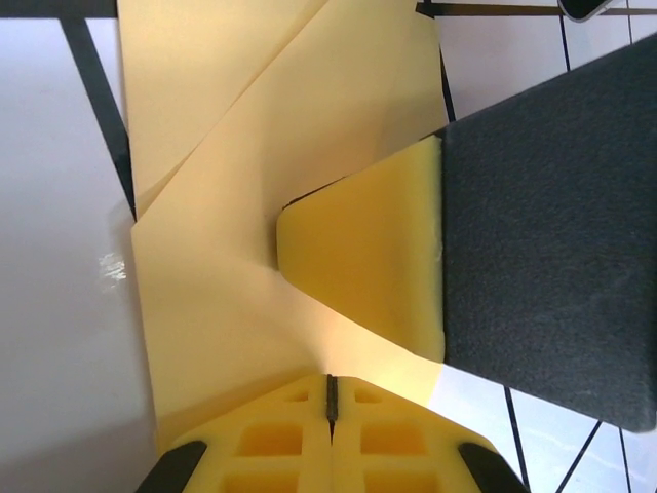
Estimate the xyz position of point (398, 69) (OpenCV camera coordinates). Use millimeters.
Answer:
(21, -51, 115)

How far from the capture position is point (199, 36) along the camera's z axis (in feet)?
0.262

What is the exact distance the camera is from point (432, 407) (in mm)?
124

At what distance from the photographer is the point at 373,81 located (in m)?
0.109

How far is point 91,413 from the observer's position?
6.8 centimetres

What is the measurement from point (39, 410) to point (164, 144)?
49 mm

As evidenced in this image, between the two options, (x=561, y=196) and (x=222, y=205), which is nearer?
(x=561, y=196)

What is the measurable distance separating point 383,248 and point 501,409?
0.115m

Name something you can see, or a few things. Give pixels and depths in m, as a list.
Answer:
- paper [216,266]: 0.082 m

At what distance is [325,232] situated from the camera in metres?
0.075

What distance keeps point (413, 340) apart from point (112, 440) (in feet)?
0.179

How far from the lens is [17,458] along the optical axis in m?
0.062

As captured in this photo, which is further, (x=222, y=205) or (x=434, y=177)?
(x=222, y=205)

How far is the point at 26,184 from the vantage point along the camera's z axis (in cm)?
6.3

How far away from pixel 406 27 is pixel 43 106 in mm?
96

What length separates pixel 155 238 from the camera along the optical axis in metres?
0.075

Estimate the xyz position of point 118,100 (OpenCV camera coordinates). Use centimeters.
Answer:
(-3.7, -2.6, 7.1)
